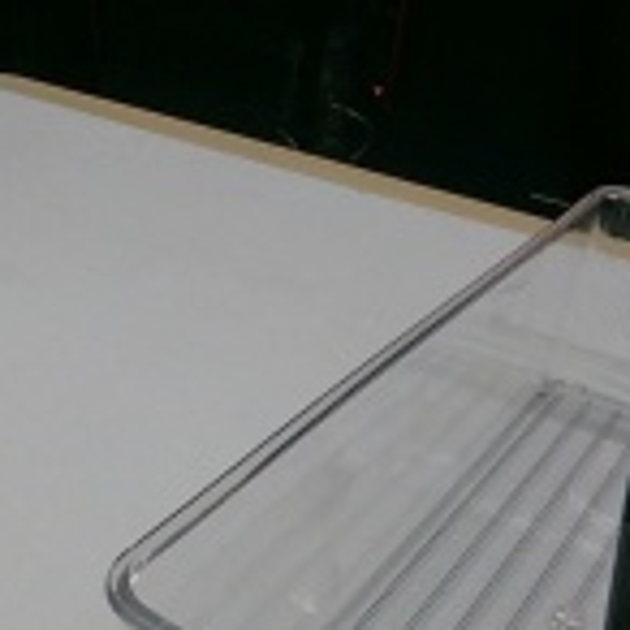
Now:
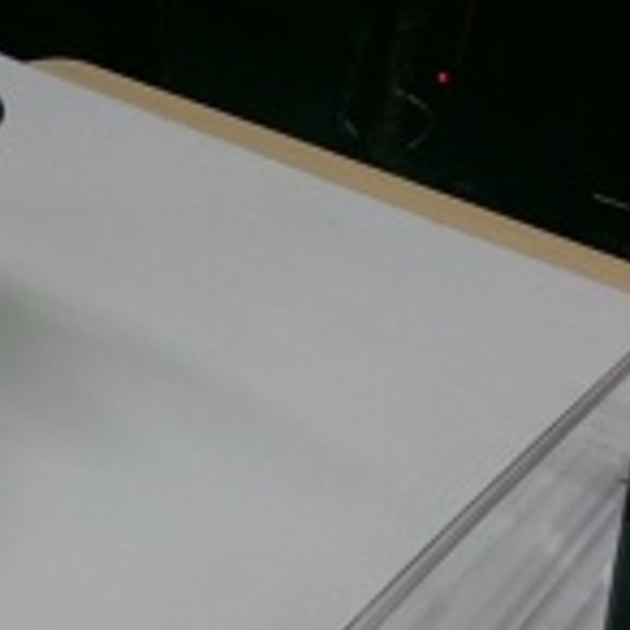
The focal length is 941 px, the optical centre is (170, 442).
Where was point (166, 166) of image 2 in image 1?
[94, 154]
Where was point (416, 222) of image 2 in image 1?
[340, 190]
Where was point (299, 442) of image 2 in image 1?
[227, 381]
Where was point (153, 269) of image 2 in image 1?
[82, 242]
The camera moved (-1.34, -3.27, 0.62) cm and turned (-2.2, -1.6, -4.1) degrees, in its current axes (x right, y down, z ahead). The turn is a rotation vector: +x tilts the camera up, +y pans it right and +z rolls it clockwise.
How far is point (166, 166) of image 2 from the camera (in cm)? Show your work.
Same point in image 1: (94, 154)
Lens distortion: small
Corrected for the turn = (94, 154) rotated by (2.2, 1.6, 4.1) degrees = (142, 111)
Parallax in y = 111 - 166 = -55 px
Pixels from centre = 111 - 442 = -331 px
Depth = (focal length × move down - pixels from centre × move ahead) / parallax = (941 × (-3.27) - (-331) × 0.62) / (-55) = (-3077.07 - (-205.22)) / (-55) = -2871.85 / (-55) = 52.2 cm
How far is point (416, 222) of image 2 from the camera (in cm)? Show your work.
Same point in image 1: (340, 190)
Lens distortion: small
Corrected for the turn = (340, 190) rotated by (2.2, 1.6, 4.1) degrees = (389, 163)
Parallax in y = 163 - 222 = -59 px
Pixels from centre = 163 - 442 = -279 px
Depth = (focal length × move down - pixels from centre × move ahead) / parallax = (941 × (-3.27) - (-279) × 0.62) / (-59) = (-3077.07 - (-172.98)) / (-59) = -2904.09 / (-59) = 49.2 cm
